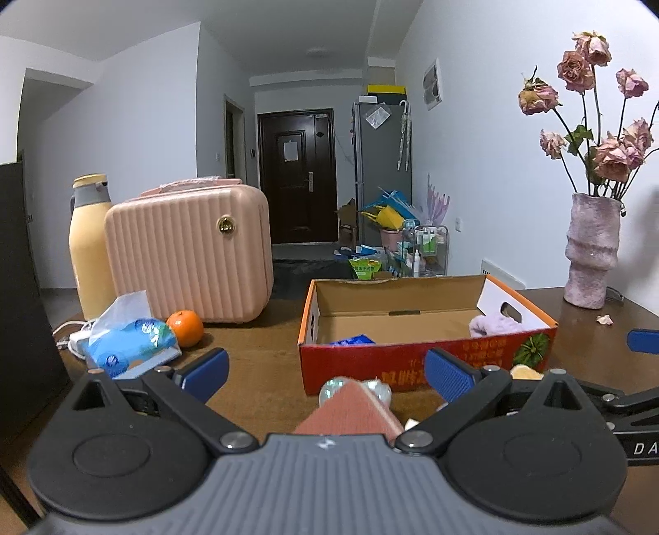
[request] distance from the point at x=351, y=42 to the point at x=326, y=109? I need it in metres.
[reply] 1.43
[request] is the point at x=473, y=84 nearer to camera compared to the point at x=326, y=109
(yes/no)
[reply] Yes
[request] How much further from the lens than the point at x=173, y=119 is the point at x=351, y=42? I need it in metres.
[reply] 0.62
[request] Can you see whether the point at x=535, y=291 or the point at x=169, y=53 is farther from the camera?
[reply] point at x=169, y=53
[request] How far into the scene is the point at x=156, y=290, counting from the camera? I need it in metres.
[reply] 0.49
